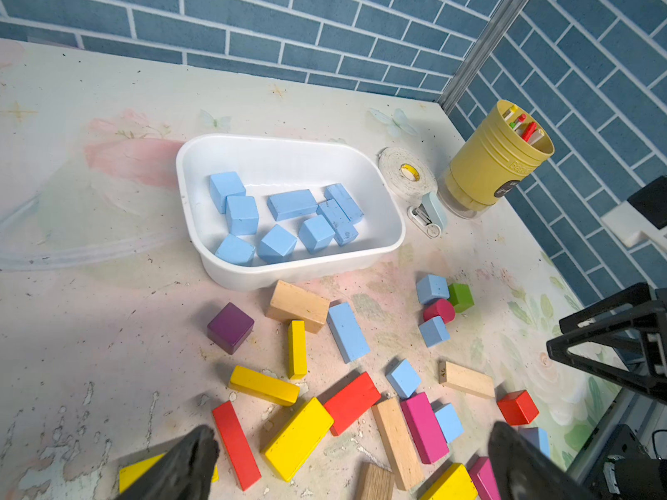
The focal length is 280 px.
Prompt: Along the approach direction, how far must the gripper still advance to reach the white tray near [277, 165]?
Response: Something like 0.312 metres.

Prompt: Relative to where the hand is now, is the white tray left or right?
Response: From what I can see, left.

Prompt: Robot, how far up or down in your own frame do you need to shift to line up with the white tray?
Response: Move 0.035 metres up.

